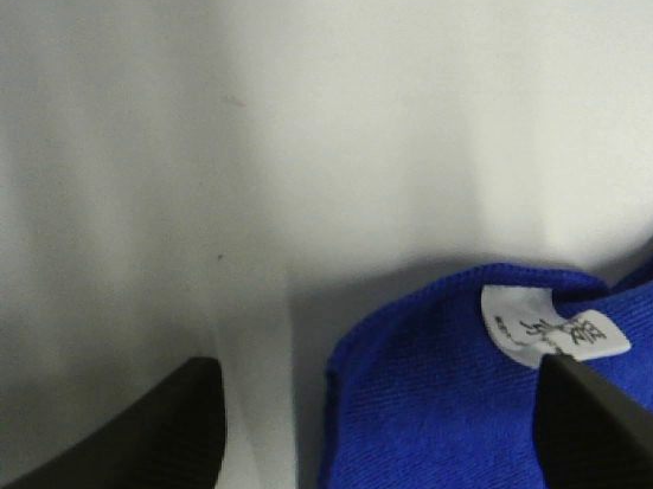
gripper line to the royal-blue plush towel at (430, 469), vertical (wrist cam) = 4 cm down
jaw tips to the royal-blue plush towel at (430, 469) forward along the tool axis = 2 cm
